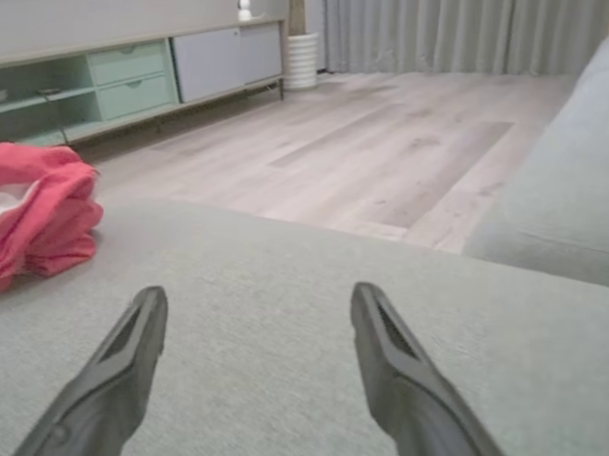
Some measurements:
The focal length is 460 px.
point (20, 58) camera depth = 1688 millimeters
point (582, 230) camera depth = 483 millimeters
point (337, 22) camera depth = 3869 millimeters
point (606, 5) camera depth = 2996 millimeters
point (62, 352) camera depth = 282 millimeters
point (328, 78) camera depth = 3742 millimeters
